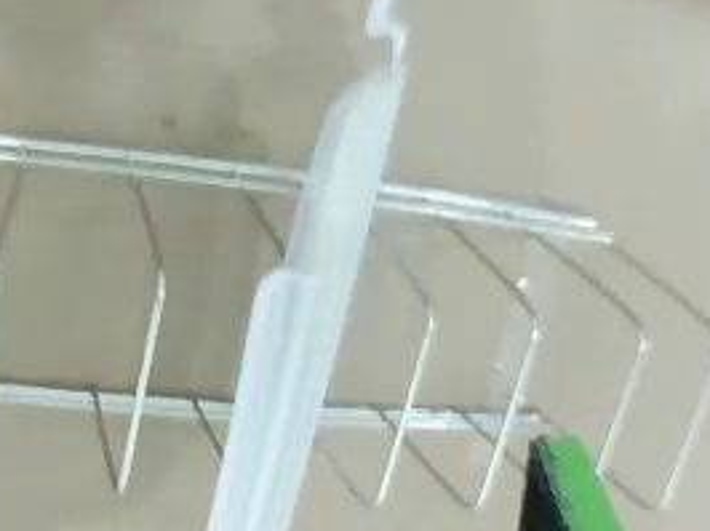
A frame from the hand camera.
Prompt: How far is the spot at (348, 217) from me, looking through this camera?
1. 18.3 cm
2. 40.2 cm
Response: 1

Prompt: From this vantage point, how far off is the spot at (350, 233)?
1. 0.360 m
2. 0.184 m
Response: 2

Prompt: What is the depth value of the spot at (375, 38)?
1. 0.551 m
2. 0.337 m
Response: 2

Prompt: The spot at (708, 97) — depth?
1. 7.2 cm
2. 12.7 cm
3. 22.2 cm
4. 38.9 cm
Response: 4

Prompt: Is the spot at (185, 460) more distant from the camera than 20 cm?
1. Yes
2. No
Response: 1

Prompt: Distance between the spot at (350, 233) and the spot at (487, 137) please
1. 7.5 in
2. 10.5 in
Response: 1

